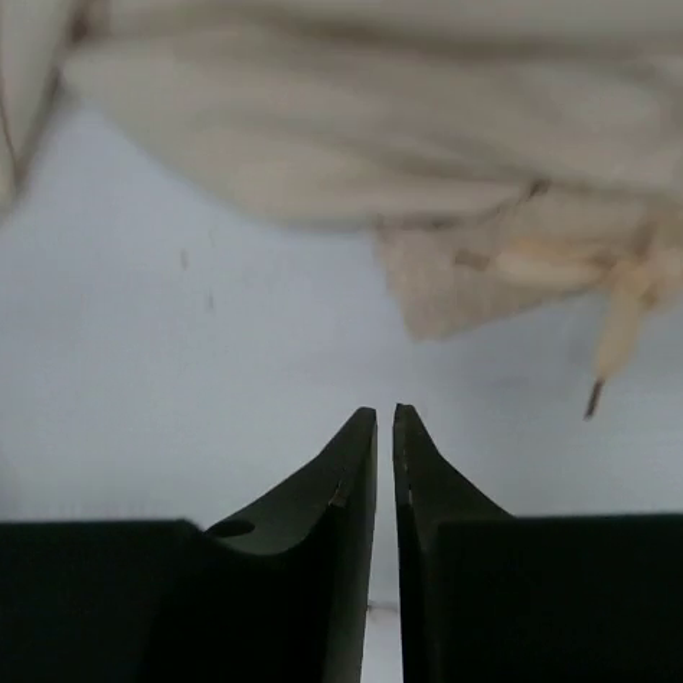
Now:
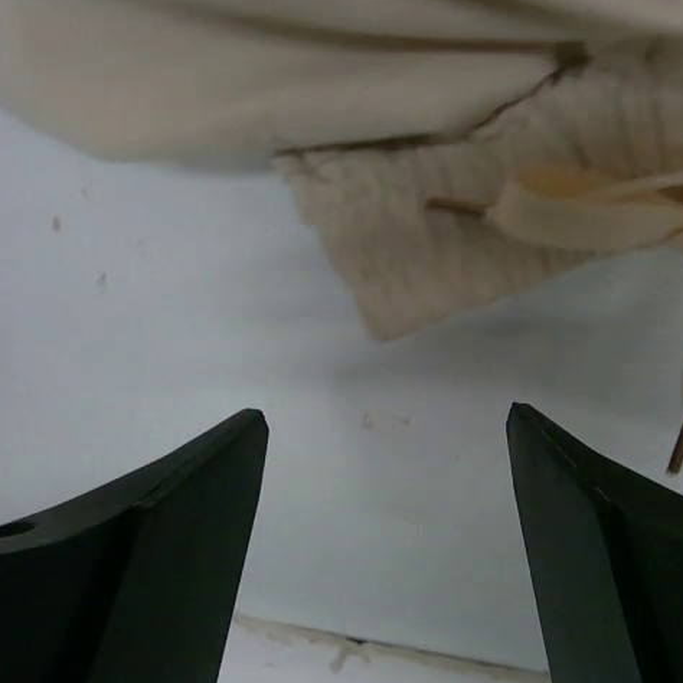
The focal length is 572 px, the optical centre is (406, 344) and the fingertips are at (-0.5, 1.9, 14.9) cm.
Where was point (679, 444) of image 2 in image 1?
[593, 401]
